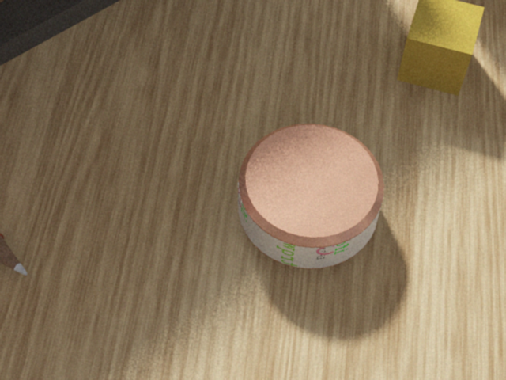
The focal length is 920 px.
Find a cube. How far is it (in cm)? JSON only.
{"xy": [440, 44], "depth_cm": 58.0}
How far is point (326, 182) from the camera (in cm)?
53.2
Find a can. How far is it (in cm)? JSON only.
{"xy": [309, 195], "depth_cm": 52.7}
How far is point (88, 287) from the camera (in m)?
0.532
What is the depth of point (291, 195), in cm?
52.7
